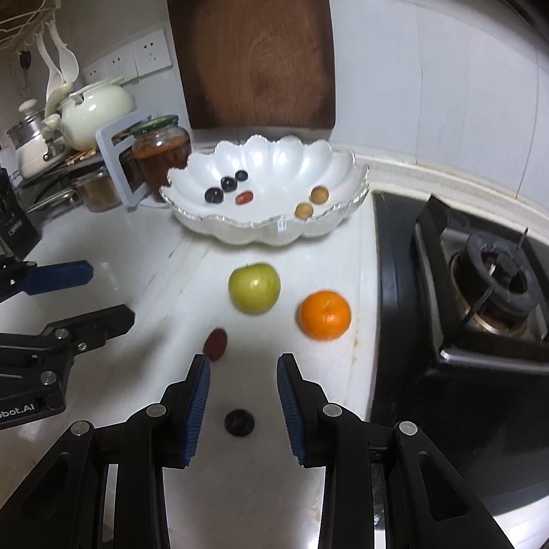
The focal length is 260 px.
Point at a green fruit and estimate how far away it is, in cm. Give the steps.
Position in the image: (254, 287)
Opposite edges: (230, 295), (280, 283)
Size in pixels = sqrt((280 - 230)^2 + (295 - 283)^2) = 51 px
Actual size ≈ 4.6 cm
Depth = focal length * actual size / size in pixels = 260 * 4.6 / 51 = 23.5 cm
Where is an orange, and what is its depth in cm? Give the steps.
Position in the image: (325, 316)
Opposite edges: (306, 334), (343, 297)
Size in pixels = sqrt((343 - 306)^2 + (334 - 297)^2) = 52 px
Actual size ≈ 4.4 cm
Depth = focal length * actual size / size in pixels = 260 * 4.4 / 52 = 22.0 cm
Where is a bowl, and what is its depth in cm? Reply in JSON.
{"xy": [285, 168], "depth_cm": 41.6}
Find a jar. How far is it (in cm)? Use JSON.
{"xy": [163, 146], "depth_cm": 35.0}
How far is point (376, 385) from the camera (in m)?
0.181
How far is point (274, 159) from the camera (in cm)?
42.0
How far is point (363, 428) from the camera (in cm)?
6.6
